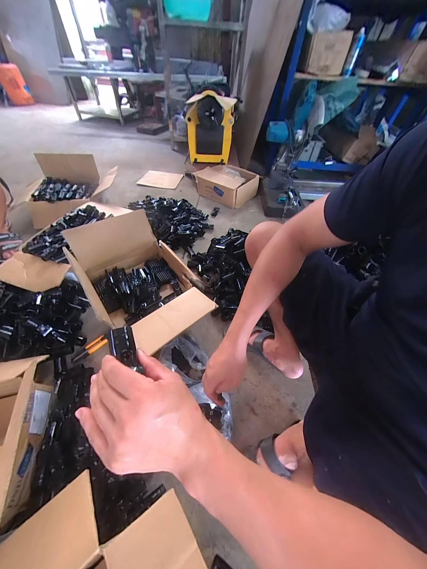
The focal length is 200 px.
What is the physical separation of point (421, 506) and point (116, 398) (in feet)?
1.27

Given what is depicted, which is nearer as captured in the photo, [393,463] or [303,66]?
[393,463]

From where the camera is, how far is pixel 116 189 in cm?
141.6

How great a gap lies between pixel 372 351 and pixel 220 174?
1.31m

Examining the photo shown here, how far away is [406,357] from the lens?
274mm

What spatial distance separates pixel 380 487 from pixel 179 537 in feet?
1.21

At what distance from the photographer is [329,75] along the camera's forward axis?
4.621 feet

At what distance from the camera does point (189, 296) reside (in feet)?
2.35

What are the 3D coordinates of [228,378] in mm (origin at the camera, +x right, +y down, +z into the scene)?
(28, 179, 383)

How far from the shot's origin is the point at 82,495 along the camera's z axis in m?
0.40

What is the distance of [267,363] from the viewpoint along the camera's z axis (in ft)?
2.32

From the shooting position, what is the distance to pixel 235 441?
0.57m

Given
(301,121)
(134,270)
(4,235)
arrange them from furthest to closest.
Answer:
(301,121)
(4,235)
(134,270)

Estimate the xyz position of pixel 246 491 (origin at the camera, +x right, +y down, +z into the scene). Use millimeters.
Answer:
(30, 193, 187)

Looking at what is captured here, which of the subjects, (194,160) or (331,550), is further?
(194,160)

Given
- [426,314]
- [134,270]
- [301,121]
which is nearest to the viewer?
[426,314]

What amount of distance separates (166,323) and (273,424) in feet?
1.45

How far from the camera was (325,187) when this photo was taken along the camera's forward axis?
1727mm

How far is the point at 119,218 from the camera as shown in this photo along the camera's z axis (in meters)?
0.77

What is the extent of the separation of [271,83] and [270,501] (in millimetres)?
2170

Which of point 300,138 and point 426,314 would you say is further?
point 300,138

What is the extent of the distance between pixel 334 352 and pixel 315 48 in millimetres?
1917

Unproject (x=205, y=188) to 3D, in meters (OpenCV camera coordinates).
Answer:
(-0.053, -0.654, 1.360)
